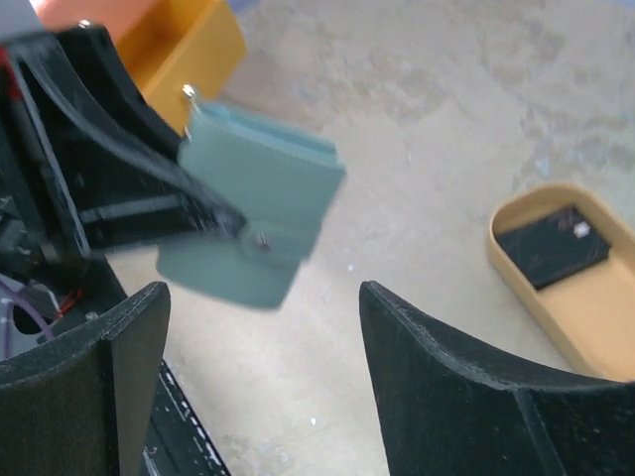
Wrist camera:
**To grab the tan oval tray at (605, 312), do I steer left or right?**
right

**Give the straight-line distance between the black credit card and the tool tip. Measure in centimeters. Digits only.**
37.2

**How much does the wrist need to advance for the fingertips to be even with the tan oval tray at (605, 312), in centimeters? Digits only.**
11.0

